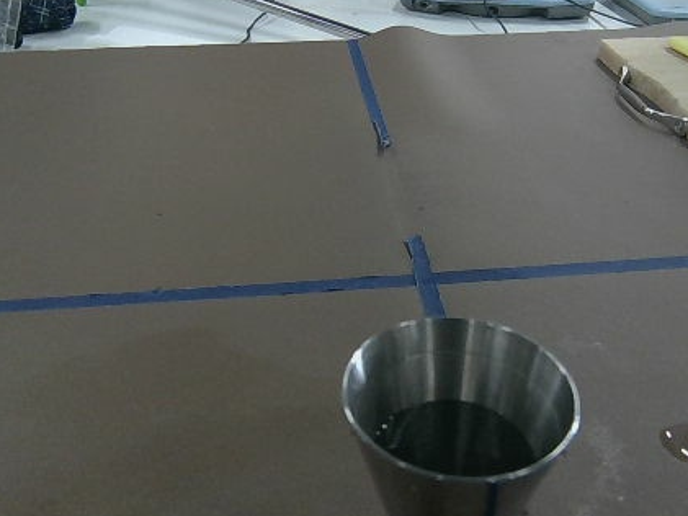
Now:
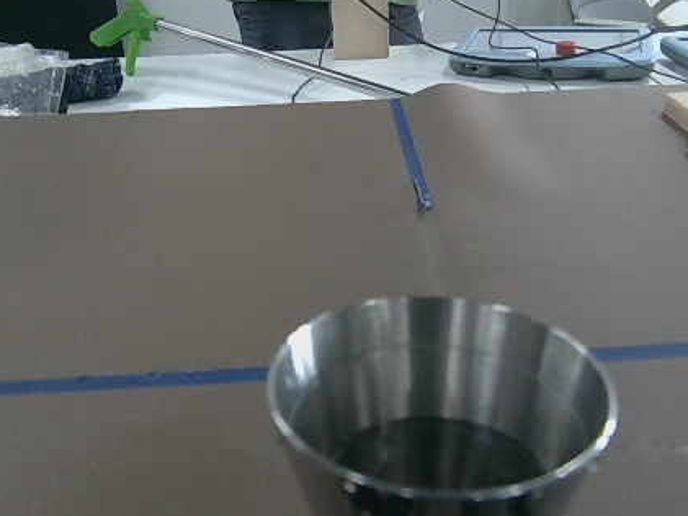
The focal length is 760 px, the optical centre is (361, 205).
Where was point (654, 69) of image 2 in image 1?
[593, 8]
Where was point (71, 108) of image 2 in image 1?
[26, 40]
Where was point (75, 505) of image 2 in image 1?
[105, 397]
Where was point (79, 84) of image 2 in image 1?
[32, 15]
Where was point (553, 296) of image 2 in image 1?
[496, 223]
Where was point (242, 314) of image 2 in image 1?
[228, 240]
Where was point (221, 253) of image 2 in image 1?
[203, 187]
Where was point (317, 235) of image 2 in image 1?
[289, 170]
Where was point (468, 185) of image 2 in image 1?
[422, 124]
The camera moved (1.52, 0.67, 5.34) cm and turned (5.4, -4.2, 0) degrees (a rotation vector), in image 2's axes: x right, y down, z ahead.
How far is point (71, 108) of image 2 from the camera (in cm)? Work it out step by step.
In image 1: (26, 40)
Lens distortion: small
Corrected for the turn = (26, 40) rotated by (-5.4, 4.2, 0) degrees = (95, 117)
Shift in x = 95 − 71 = 24 px
Pixels from centre = 95 − 361 = -266 px
Depth = (focal length × move right − pixels from centre × move ahead) ÷ shift = (760 × 1.52 − (-266) × 5.34) ÷ 24 = (1155.2 − (-1420.44)) ÷ 24 = 2575.64 ÷ 24 = 107.3 cm
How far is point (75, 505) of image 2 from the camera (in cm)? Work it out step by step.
In image 1: (105, 397)
Lens distortion: small
Corrected for the turn = (105, 397) rotated by (-5.4, 4.2, 0) degrees = (159, 470)
Shift in x = 159 − 75 = 84 px
Pixels from centre = 159 − 361 = -202 px
Depth = (focal length × move right − pixels from centre × move ahead) ÷ shift = (760 × 1.52 − (-202) × 5.34) ÷ 84 = (1155.2 − (-1078.68)) ÷ 84 = 2233.88 ÷ 84 = 26.6 cm
